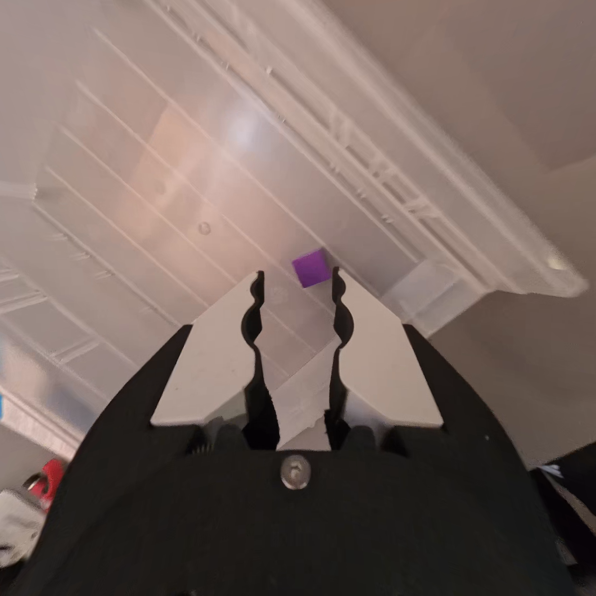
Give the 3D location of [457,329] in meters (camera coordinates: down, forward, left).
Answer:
(0.023, 0.182, -0.116)

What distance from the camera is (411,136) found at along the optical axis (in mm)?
70

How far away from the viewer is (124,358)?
0.179 metres

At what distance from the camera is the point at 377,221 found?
0.170 meters

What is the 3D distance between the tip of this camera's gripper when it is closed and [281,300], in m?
0.053

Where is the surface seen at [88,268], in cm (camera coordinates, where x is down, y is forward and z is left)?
(-2.5, 20.9, 17.5)

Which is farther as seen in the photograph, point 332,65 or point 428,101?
point 428,101

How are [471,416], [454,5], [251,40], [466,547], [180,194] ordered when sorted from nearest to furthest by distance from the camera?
[466,547] < [471,416] < [251,40] < [454,5] < [180,194]

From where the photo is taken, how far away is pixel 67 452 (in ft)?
1.479

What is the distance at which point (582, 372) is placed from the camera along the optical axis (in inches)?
6.92

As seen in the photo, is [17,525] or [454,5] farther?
[17,525]

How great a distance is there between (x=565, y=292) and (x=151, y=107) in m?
0.242

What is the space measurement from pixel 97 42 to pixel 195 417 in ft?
0.812

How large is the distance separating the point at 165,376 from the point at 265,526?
48 millimetres

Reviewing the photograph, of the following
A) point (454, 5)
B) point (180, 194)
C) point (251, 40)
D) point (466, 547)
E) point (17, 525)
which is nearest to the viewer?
point (466, 547)

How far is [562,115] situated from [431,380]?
175 millimetres

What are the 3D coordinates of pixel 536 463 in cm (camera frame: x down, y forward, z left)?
(13.5, 20.4, -19.4)

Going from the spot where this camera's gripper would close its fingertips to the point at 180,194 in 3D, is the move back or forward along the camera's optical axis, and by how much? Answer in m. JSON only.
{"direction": "forward", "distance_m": 0.035}

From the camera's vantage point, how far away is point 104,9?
0.521 feet

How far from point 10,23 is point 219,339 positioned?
0.276 meters

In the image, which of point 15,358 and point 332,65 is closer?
point 332,65

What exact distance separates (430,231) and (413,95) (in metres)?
0.089

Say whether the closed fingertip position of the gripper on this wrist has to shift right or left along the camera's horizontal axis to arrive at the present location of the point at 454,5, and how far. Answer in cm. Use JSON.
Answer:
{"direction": "right", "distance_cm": 8.2}

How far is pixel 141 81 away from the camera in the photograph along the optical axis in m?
0.168

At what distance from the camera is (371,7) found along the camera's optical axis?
0.450 ft

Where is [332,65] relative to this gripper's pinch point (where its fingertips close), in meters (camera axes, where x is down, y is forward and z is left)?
(-0.050, -0.082, -0.009)

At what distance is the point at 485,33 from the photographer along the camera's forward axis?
0.132 metres
